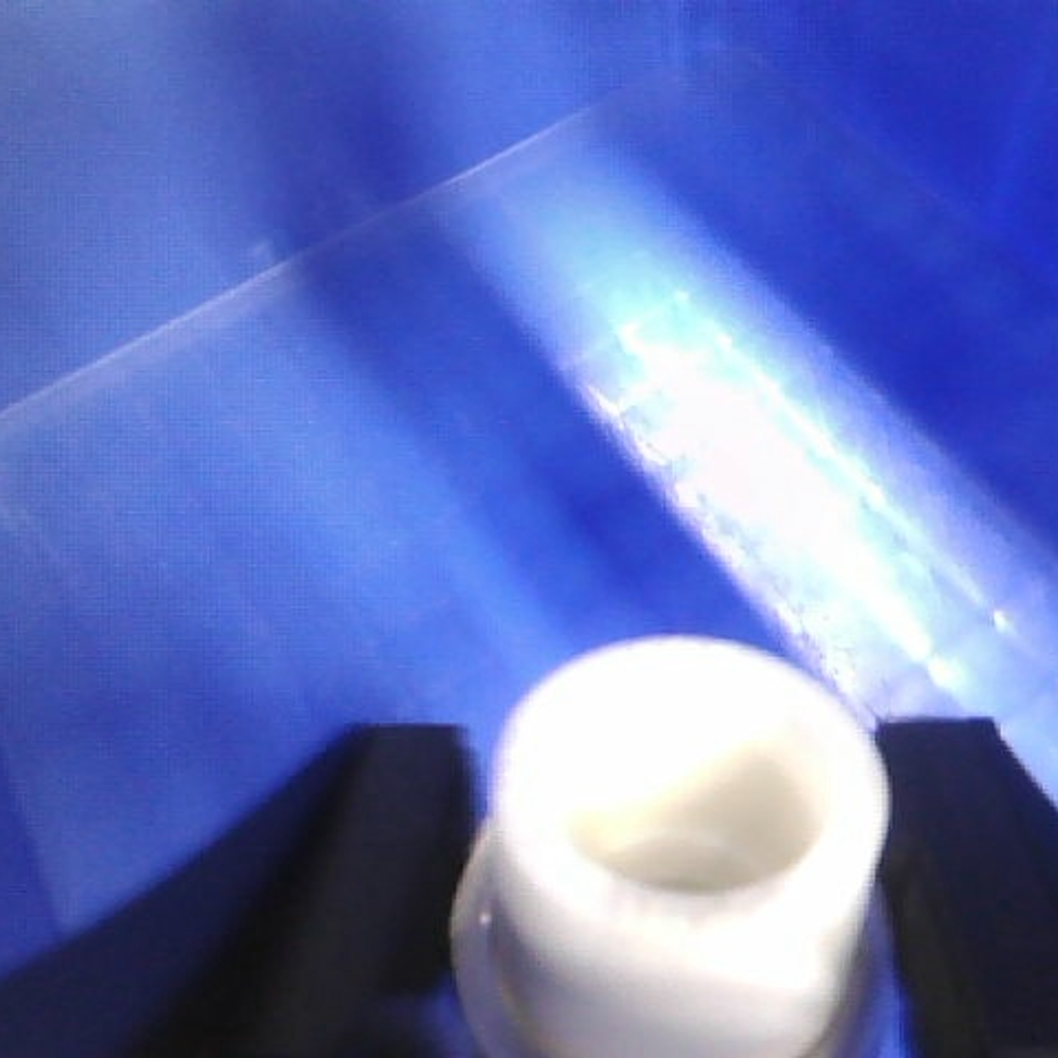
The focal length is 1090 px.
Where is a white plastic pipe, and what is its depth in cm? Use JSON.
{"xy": [671, 869], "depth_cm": 10.9}
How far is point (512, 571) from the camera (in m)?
0.318
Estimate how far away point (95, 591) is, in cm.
32.2
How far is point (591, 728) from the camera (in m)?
0.107
